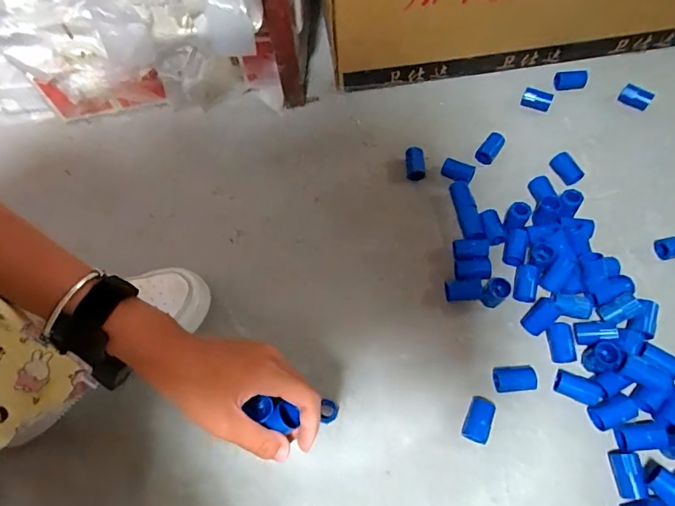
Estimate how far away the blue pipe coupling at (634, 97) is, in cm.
62.7
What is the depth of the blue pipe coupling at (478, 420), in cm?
46.0
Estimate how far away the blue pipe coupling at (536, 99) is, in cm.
63.3
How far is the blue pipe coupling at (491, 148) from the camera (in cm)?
60.2
